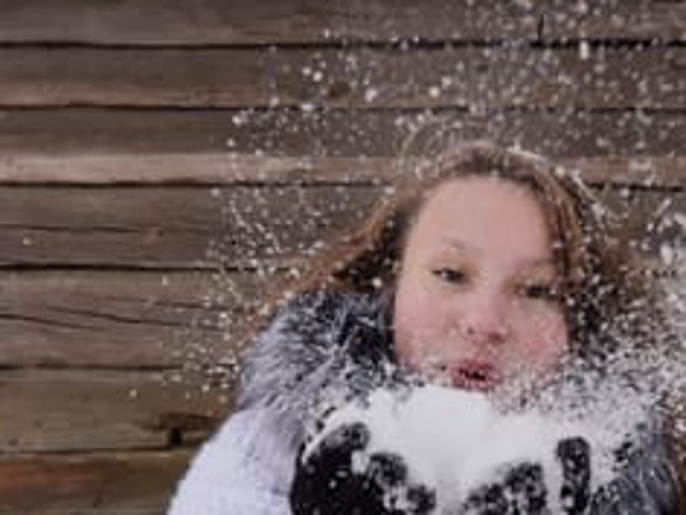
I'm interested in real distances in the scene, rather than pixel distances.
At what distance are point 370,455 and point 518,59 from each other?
2043 millimetres

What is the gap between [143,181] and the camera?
3053 mm

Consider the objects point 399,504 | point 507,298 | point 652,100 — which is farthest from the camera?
point 652,100

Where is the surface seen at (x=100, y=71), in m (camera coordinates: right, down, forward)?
(-0.58, -0.45, 3.06)

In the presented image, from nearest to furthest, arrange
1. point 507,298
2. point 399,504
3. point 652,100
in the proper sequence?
point 399,504, point 507,298, point 652,100

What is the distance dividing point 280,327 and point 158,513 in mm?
1544

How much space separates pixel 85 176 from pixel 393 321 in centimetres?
175

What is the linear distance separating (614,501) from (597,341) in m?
0.20

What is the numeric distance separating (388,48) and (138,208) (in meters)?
0.72

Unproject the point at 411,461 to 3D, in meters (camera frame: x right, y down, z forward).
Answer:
(0.06, 0.17, 1.01)

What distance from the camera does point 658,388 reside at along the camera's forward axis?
1.53 metres

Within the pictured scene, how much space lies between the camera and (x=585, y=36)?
9.47ft

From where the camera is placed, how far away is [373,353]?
1.46 metres

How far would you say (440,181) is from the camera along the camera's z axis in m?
1.59

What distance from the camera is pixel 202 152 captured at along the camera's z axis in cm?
302

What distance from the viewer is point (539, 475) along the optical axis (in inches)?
40.4

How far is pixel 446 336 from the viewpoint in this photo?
1.33 m

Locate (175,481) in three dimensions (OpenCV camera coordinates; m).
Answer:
(-0.39, 0.53, 2.97)

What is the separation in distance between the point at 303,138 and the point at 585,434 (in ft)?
6.40

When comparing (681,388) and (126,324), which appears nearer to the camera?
(681,388)

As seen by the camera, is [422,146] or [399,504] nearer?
[399,504]

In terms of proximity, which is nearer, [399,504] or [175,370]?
[399,504]

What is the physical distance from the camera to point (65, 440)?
301cm
